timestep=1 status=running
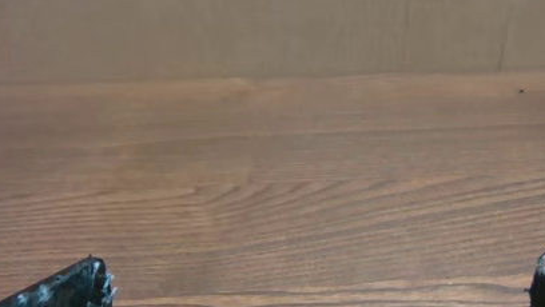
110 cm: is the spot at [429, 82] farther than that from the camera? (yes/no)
no

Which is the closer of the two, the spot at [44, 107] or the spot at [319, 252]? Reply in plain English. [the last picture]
The spot at [319, 252].

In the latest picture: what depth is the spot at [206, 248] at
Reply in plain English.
About 34.4 cm.

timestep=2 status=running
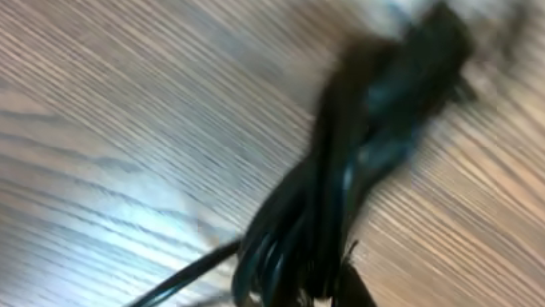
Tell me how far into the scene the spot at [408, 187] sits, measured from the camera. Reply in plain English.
24.9 cm.

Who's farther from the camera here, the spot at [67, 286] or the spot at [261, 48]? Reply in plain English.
It would be the spot at [67, 286].

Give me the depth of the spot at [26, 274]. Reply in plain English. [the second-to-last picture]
Around 33.8 cm.

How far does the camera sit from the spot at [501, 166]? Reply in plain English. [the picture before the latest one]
Depth: 40.0 cm.

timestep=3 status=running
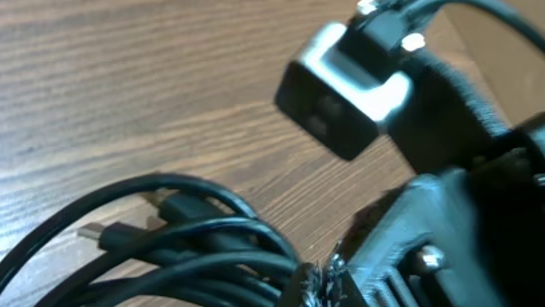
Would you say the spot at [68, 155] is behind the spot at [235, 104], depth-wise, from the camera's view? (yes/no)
no

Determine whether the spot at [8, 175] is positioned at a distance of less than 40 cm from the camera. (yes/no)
yes

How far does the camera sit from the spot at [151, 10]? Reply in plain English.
Roughly 38.6 cm.

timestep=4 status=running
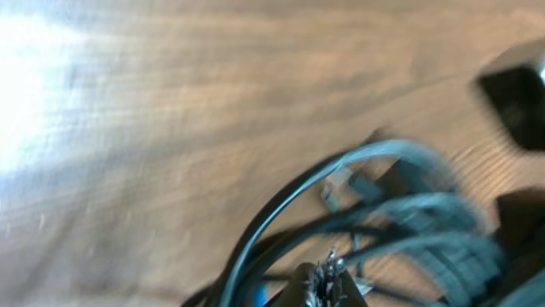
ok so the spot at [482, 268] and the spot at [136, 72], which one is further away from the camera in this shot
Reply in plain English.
It's the spot at [136, 72].

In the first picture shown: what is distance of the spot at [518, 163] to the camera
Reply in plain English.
Roughly 40.2 cm.

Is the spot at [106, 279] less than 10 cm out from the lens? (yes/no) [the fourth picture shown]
no

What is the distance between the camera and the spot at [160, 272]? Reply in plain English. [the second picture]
I'd estimate 27.6 cm.

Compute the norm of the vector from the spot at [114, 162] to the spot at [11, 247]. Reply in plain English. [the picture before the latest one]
I get 7.8 cm.

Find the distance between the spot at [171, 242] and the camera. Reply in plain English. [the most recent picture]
Depth: 26.8 cm.

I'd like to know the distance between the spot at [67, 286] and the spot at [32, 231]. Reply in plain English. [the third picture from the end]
Somewhere around 4.0 cm.

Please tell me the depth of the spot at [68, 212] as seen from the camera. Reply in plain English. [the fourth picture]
About 23.3 cm.

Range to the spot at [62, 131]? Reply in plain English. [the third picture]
Maybe 30.0 cm.

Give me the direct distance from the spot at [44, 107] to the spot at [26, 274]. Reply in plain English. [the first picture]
~29.7 cm

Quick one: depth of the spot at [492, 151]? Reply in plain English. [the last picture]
It's about 54.8 cm away.

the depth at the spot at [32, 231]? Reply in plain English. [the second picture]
It's about 27.2 cm away.

